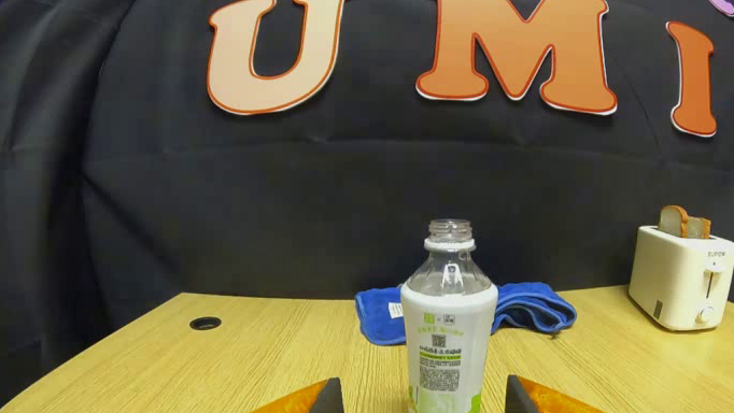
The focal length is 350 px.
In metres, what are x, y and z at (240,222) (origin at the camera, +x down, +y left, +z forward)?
(0.028, 0.233, 0.602)

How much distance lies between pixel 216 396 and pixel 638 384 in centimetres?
47.9

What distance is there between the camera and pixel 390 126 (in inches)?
21.20

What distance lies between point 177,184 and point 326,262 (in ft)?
1.14

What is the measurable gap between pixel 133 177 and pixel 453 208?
656 millimetres

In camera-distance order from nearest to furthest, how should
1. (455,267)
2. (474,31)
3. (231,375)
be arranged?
(455,267) < (231,375) < (474,31)

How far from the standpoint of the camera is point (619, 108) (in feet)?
1.55

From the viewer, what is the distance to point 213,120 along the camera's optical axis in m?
0.58

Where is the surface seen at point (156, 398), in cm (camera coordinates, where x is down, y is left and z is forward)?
(23.3, 25.4, 27.9)

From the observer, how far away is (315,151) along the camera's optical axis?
56.2 cm

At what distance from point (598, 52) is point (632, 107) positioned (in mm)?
131

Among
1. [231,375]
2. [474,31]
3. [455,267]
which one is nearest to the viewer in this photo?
[455,267]

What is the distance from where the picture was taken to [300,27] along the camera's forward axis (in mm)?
556

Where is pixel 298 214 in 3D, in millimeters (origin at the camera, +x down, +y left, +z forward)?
(14, 119, 586)

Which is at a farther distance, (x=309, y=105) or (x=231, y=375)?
(x=309, y=105)

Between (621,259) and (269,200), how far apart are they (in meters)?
0.68

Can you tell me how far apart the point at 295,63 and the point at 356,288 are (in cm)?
47.0

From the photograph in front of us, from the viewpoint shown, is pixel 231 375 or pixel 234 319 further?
pixel 234 319

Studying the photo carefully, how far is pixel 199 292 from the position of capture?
646 millimetres

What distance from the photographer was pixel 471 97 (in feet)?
1.66

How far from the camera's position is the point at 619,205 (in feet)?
1.67

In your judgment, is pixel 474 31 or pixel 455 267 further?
pixel 474 31

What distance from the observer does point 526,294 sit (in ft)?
1.47
